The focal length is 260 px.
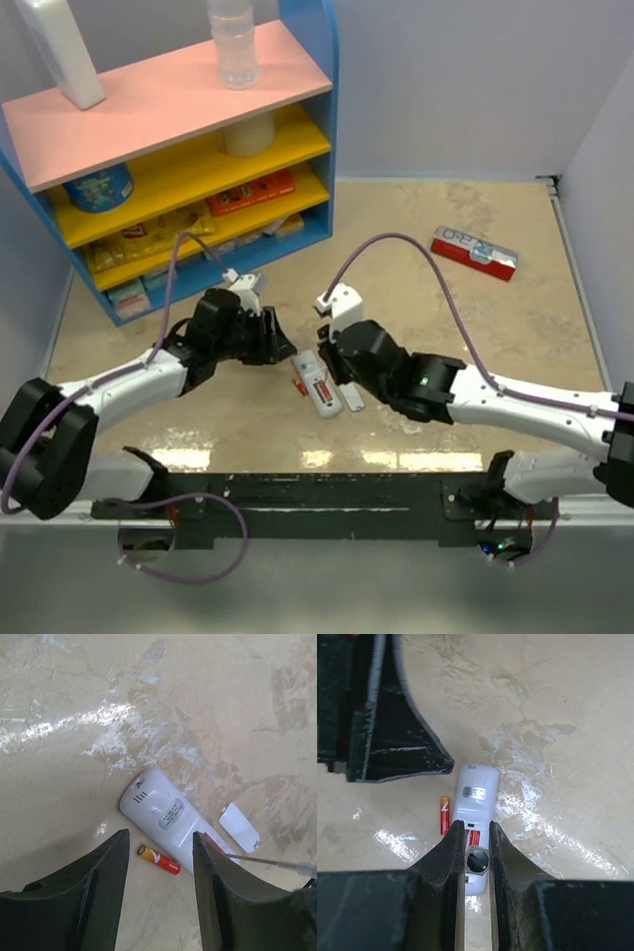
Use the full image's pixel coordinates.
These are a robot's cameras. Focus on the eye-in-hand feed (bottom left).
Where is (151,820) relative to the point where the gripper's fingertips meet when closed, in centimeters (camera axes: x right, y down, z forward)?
(-0.6, -0.4, 5.1)

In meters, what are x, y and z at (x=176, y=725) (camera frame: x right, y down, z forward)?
(0.016, -0.059, 0.228)

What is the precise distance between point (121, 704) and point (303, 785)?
270 millimetres

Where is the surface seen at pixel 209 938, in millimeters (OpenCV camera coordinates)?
(16, 48, 82)

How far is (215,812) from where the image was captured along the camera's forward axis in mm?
256

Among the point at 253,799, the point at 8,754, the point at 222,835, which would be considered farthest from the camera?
the point at 253,799

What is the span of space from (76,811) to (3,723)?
71mm

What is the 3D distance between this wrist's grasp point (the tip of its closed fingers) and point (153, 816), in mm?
51

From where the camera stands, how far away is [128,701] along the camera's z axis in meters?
0.203

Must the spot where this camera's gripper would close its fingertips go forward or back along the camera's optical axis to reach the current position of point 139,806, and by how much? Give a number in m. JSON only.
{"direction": "forward", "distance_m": 0.046}

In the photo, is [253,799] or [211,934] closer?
[211,934]

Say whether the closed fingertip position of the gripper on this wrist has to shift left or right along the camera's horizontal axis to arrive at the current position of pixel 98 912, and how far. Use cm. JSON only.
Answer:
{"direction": "left", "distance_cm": 2.0}

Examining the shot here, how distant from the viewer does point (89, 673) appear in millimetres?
187

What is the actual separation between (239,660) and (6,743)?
23.0 centimetres

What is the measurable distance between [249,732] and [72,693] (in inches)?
7.28

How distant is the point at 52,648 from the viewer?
0.574 ft

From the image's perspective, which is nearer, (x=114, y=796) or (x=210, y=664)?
(x=114, y=796)

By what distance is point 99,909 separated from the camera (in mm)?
84

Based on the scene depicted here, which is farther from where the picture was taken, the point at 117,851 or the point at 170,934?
the point at 170,934

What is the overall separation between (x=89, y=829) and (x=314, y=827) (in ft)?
1.058

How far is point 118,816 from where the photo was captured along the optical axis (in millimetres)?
205

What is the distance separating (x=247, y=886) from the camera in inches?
2.88

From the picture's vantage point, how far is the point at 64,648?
179 millimetres

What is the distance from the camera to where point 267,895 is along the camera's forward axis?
6.3cm

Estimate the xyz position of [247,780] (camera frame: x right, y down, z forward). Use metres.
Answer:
(0.099, -0.013, 0.279)

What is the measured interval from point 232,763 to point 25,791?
7.53 inches

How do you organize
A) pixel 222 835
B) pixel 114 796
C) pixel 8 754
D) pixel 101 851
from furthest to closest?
1. pixel 222 835
2. pixel 114 796
3. pixel 8 754
4. pixel 101 851
